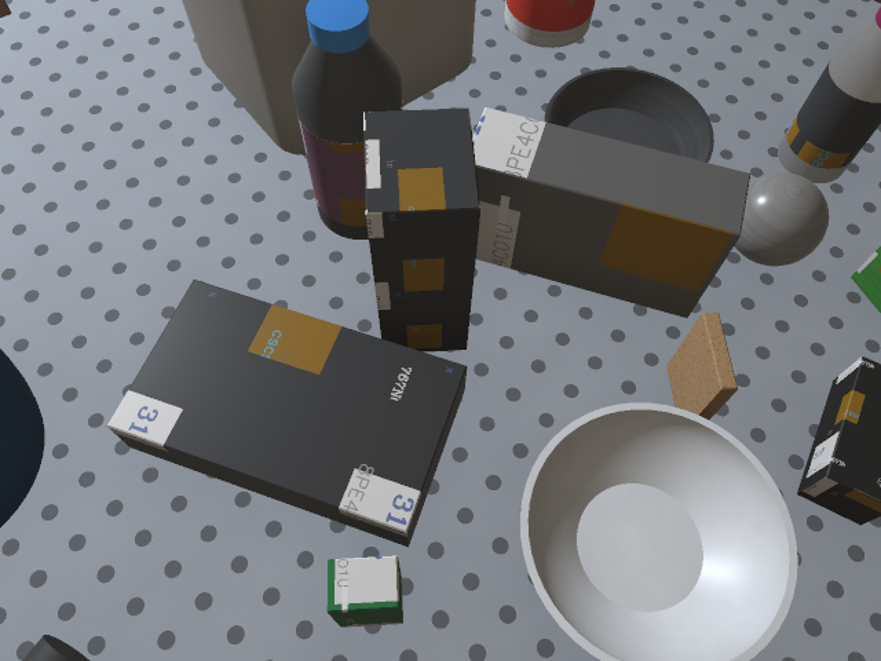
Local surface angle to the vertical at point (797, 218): 55 deg
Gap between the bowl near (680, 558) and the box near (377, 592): 5.8cm
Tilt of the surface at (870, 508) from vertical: 0 deg
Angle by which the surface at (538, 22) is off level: 90 deg
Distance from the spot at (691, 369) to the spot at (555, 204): 11.5cm
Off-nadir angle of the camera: 28 deg
